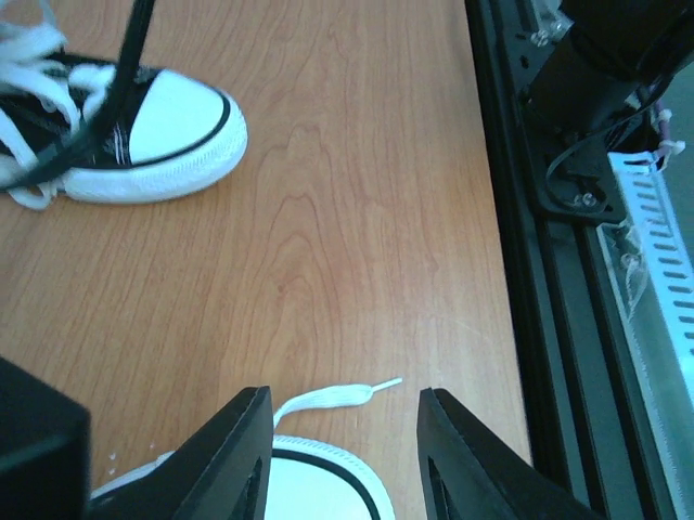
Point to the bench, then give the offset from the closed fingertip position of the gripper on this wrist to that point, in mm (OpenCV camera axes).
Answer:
(358, 217), offset (9, -63, 177)

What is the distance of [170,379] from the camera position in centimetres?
20.9

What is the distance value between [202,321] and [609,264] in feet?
0.873

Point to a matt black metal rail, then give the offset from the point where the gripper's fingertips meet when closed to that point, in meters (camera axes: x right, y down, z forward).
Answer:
(521, 282), offset (0.116, -0.021, 0.182)

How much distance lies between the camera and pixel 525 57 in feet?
1.181

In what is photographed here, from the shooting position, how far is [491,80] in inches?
13.85

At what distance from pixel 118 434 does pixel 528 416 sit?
8.57 inches

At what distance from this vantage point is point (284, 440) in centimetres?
17.6

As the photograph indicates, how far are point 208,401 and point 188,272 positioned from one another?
7.2 cm

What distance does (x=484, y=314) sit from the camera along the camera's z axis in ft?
0.838

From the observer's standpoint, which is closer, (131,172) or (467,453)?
(467,453)

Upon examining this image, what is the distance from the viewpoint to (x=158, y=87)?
24.2 cm

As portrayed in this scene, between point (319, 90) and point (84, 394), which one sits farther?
point (319, 90)

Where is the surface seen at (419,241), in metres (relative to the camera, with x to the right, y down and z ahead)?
(0.049, -0.014, 0.272)

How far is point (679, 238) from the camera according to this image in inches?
12.22

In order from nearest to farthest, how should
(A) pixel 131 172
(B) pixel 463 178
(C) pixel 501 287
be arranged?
(A) pixel 131 172
(C) pixel 501 287
(B) pixel 463 178

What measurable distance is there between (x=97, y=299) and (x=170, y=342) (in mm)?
46

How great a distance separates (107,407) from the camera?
19.9 cm

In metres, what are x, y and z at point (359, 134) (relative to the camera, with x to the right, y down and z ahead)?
(0.012, -0.092, 0.304)
